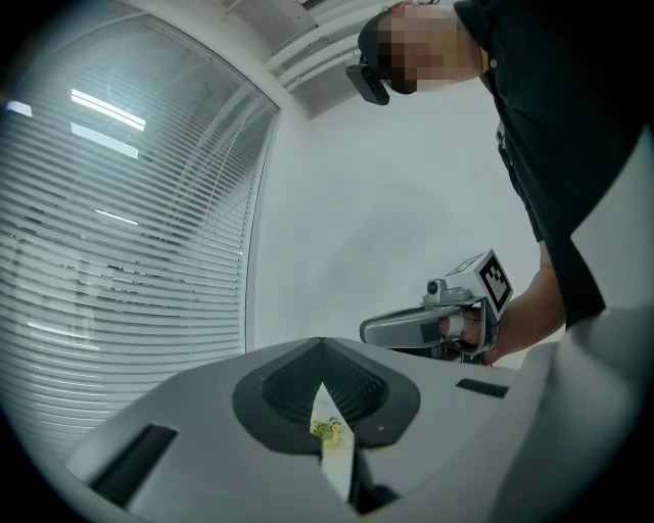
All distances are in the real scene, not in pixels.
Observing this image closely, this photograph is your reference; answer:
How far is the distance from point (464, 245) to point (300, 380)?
1.809ft

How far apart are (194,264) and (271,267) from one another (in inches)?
10.77

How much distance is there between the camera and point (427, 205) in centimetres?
46.2

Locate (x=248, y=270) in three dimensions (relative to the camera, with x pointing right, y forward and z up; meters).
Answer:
(-0.267, 0.497, -0.029)

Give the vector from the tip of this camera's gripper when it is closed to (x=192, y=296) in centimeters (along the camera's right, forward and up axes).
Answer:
(-36.7, 22.3, -4.1)

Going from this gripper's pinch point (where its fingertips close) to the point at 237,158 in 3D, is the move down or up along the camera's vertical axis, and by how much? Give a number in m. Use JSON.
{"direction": "up", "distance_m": 0.476}

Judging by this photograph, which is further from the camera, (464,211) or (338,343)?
(464,211)

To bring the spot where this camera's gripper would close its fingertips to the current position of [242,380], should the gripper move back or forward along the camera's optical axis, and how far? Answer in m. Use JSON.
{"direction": "back", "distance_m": 0.058}

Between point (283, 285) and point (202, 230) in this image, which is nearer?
point (202, 230)

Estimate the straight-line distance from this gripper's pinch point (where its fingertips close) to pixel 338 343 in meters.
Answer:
0.017

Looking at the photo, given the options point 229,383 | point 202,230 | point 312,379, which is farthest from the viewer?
point 202,230

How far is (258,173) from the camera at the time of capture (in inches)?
23.29

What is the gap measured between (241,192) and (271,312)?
0.472 metres

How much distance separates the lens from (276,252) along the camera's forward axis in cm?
61.4

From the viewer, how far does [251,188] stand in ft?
1.842

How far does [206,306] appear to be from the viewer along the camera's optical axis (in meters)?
0.360

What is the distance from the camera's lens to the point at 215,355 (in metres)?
0.340

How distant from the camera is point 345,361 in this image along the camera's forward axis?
0.251ft

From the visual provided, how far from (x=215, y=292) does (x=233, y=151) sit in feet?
1.819

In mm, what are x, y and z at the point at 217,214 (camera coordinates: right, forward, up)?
(-358, 432, 157)

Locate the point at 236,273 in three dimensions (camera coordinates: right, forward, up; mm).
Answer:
(-295, 464, -38)

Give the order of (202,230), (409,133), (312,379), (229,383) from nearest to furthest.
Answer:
(229,383) < (312,379) < (202,230) < (409,133)

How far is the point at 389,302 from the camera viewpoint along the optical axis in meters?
0.483

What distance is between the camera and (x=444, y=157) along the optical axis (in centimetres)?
44.6

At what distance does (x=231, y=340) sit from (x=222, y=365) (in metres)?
0.451

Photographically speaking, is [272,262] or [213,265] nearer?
[213,265]

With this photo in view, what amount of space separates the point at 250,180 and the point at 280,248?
31.9 centimetres
